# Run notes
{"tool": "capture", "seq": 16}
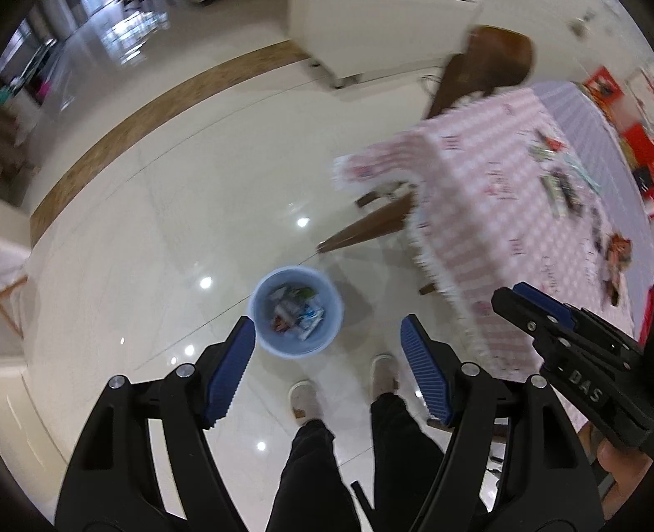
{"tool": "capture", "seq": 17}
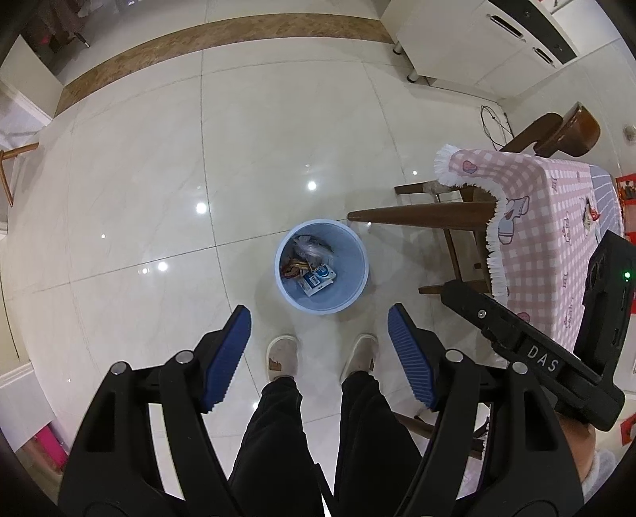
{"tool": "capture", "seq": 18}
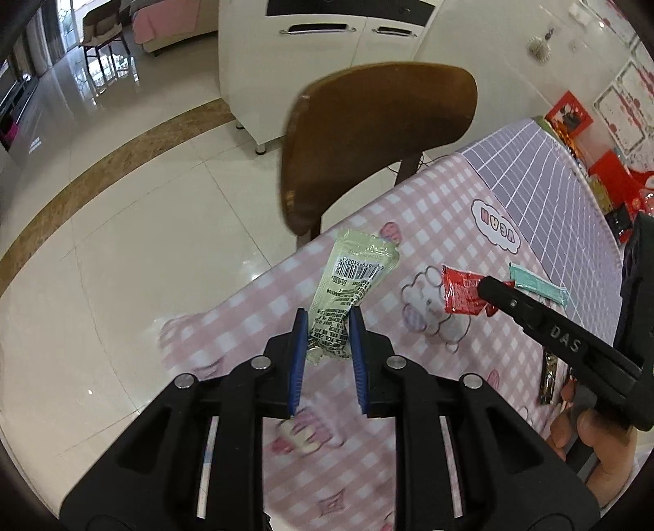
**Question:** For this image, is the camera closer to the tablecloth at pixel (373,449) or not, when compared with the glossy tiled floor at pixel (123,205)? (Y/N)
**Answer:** Y

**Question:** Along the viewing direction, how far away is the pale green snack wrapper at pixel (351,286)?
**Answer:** About 5.1 in

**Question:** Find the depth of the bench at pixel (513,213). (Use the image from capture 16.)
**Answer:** About 9.7 in

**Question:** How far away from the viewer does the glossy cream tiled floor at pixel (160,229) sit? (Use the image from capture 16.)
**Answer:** About 34.7 in

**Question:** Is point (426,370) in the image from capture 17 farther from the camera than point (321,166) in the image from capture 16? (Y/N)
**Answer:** N

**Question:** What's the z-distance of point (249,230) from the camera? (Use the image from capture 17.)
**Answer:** About 32.6 in

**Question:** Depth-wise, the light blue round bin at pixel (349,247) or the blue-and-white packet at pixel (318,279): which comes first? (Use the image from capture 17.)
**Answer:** The light blue round bin

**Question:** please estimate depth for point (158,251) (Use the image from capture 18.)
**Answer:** About 32.7 in

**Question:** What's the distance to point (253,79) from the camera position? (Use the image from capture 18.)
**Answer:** About 28.9 in

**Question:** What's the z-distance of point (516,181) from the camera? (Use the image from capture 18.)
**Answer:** About 13.1 in

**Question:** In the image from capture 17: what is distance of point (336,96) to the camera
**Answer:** About 36.6 in

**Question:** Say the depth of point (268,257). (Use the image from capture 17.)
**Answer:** About 33.0 in

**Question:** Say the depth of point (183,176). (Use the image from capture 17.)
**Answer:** About 30.9 in

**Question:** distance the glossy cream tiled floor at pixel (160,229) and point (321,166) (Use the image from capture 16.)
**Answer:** About 28.2 in

